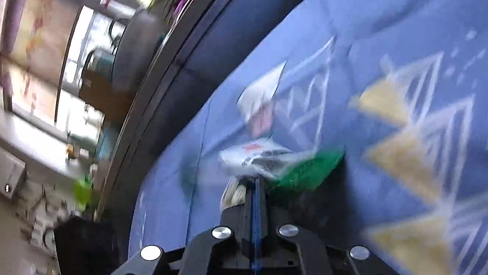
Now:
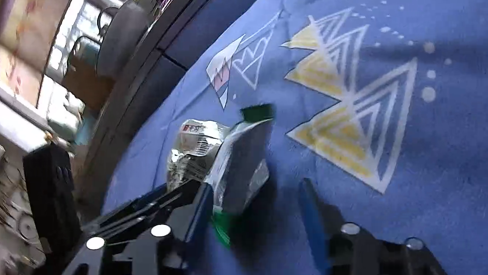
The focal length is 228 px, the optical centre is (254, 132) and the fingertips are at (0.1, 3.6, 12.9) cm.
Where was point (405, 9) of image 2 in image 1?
out of view
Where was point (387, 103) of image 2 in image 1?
out of view
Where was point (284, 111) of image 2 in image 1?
[358, 197]
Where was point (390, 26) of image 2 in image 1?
out of view
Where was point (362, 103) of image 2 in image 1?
[461, 220]
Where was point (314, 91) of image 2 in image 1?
[400, 188]
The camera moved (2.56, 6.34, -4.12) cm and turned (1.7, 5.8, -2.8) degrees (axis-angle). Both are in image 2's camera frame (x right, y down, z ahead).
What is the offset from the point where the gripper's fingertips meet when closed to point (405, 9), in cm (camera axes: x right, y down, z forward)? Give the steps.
Same point in image 1: out of view, so can't triangulate
Estimated depth ≈ 11.6 cm
Right of the camera ≈ 10.6 cm
Down from the camera ≈ -8.6 cm
Offset = (right, down, depth) − fingertips = (10.6, -8.6, 11.6) − (0.1, 3.6, 12.9) = (10.5, -12.2, -1.3) cm
Between the fingers? no
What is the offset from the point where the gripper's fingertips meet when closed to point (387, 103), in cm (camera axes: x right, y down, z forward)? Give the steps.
Same point in image 1: out of view, so can't triangulate
Estimated depth ≈ 11.2 cm
Right of the camera ≈ 7.5 cm
Down from the camera ≈ -1.6 cm
Offset = (right, down, depth) − fingertips = (7.5, -1.6, 11.2) − (0.1, 3.6, 12.9) = (7.4, -5.2, -1.7) cm
Between the fingers? no
